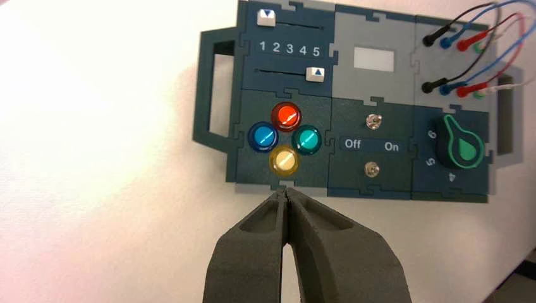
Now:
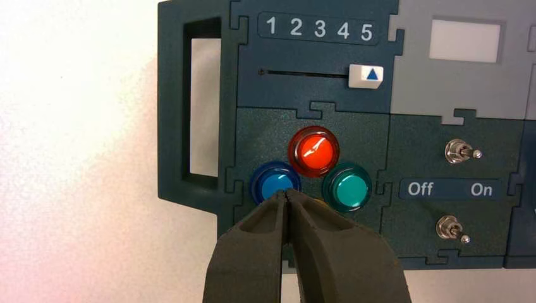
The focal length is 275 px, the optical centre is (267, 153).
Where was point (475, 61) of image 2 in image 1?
[381, 70]
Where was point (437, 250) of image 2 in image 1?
[366, 185]
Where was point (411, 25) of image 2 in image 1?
[341, 49]
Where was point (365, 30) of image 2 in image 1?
[315, 50]
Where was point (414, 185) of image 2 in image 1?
[349, 141]
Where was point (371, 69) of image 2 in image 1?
[317, 69]
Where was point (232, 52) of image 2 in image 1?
[240, 59]
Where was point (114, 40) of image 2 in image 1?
[161, 57]
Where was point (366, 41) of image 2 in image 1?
[316, 56]
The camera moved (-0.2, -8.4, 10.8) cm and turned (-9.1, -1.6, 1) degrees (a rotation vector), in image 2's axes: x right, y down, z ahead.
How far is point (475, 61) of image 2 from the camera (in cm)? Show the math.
Match in image 1: (381, 70)
Lens distortion: small
With the camera's turn undone = (381, 70) rotated by (9.1, 1.6, -1) degrees = (396, 16)
Parallax in x = 396 - 475 = -79 px
Pixels from centre = 396 - 267 = 129 px
Depth = (focal length * move right - pixels from centre * move ahead) / parallax = (275 * (-0.2) - 129 * 10.8) / (-79) = (-55 - 1393.2) / (-79) = -1448.2 / (-79) = 18.3 cm
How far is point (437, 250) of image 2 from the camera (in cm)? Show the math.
Match in image 1: (366, 185)
Lens distortion: small
With the camera's turn undone = (366, 185) rotated by (9.1, 1.6, -1) degrees = (374, 139)
Parallax in y = 139 - 250 = -111 px
Pixels from centre = 139 - 153 = -14 px
Depth = (focal length * move down - pixels from centre * move ahead) / parallax = (275 * (-8.4) - (-14) * 10.8) / (-111) = (-2310 - (-151.2)) / (-111) = -2158.8 / (-111) = 19.4 cm
